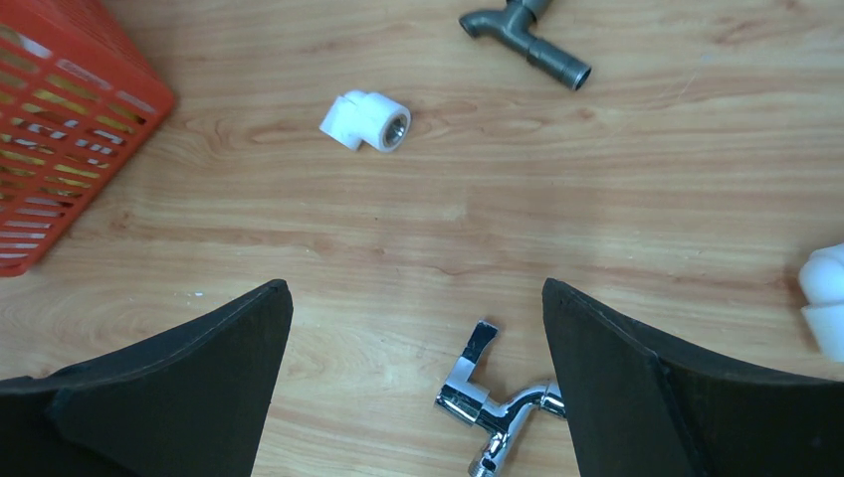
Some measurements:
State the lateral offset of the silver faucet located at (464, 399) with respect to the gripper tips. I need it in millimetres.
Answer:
right by 36 mm
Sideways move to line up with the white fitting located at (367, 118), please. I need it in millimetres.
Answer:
left by 32 mm
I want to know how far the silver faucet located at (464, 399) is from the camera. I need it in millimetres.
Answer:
275 mm
